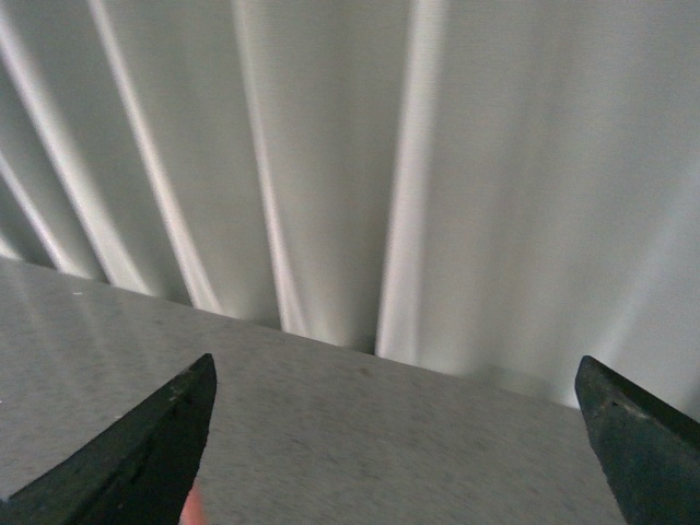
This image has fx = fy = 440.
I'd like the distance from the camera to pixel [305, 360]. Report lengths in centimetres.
I'd estimate 49.5 centimetres.

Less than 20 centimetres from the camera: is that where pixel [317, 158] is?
nope

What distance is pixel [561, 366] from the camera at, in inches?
I'd estimate 17.2 inches.

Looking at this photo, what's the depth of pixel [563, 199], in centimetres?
Close to 35.4 centimetres.

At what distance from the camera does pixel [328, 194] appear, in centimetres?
Its depth is about 40.5 centimetres.

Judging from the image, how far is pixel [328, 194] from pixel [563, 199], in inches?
Estimated: 7.9 inches.

